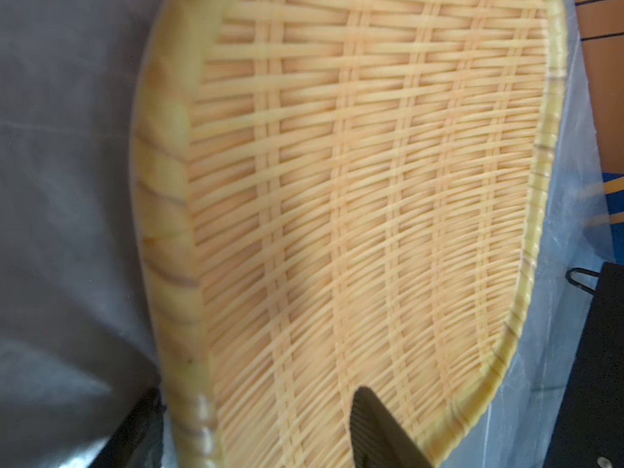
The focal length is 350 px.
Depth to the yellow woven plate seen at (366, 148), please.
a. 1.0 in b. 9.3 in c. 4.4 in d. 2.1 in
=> c
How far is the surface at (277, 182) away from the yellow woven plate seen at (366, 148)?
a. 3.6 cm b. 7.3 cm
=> a
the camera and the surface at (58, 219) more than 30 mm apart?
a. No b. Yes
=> b
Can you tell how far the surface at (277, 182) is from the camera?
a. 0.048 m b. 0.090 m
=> b
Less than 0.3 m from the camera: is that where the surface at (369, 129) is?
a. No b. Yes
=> b
